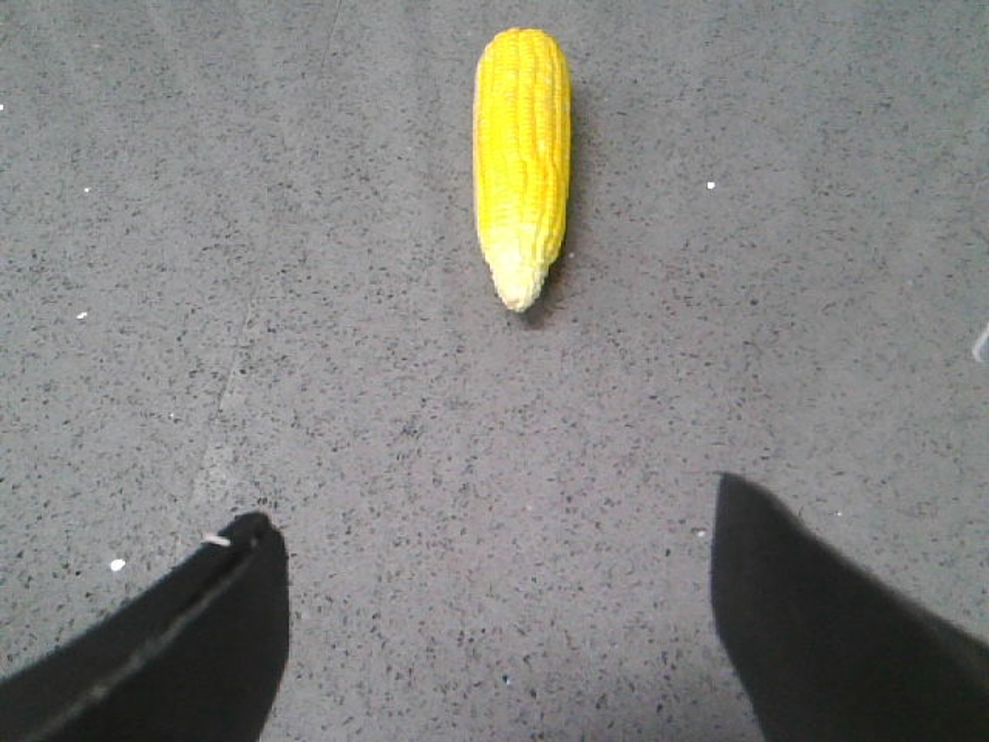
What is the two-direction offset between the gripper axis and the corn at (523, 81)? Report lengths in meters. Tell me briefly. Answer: It's 0.01 m to the right and 0.06 m up.
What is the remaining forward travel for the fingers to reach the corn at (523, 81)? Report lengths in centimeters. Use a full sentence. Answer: Depth-wise, along the approach, the corn at (523, 81) lies in front of the fingers by 31 cm.
